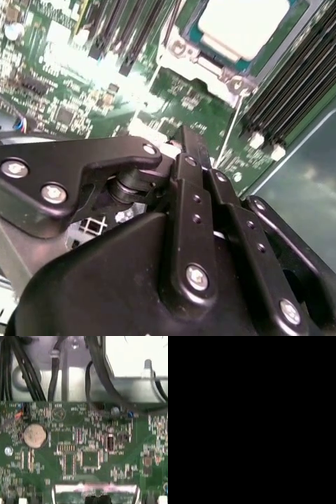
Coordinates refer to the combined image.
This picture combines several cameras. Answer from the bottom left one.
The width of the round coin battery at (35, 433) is 22 mm.
